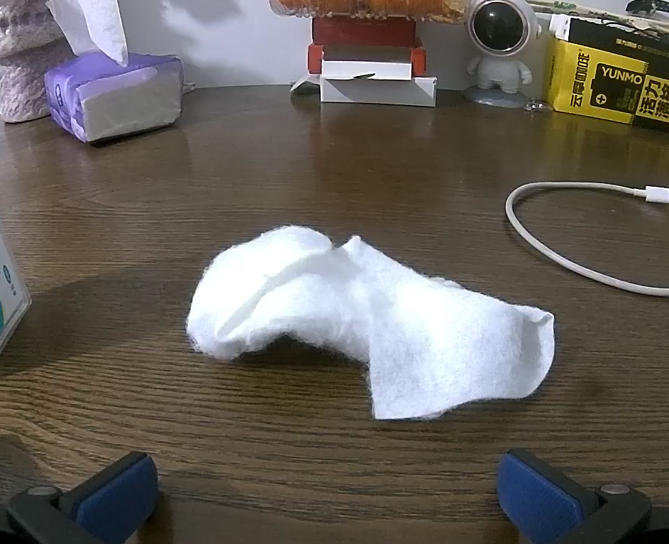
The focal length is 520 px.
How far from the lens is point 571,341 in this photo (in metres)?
0.203

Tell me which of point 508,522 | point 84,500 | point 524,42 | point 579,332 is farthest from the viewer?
point 524,42

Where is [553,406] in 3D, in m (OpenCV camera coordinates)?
(0.078, 0.047, 0.173)

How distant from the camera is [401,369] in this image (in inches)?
6.79

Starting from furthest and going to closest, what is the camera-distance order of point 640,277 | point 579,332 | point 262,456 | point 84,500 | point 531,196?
point 531,196 → point 640,277 → point 579,332 → point 262,456 → point 84,500

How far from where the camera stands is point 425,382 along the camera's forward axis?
0.169 m

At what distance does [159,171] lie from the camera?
14.44 inches

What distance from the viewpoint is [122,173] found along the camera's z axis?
14.57 inches

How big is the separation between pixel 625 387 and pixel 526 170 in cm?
22.8

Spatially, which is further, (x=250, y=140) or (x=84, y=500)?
(x=250, y=140)

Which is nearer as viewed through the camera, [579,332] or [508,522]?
[508,522]

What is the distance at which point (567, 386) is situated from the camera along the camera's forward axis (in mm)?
182

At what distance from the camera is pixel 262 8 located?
0.584m

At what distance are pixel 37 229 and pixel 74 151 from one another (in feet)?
0.523

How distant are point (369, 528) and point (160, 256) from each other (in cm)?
18.1

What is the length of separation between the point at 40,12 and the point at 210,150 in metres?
0.340

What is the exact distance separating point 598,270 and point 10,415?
28.0cm

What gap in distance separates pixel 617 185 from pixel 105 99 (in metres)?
0.420

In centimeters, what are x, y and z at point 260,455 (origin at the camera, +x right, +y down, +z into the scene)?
(-2.3, 5.7, 15.6)

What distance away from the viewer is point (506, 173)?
14.35 inches

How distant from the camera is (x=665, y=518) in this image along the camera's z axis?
0.231ft

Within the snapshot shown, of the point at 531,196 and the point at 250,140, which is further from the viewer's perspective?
the point at 250,140

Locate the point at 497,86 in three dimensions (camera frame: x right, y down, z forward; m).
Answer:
(0.186, -0.216, 0.561)
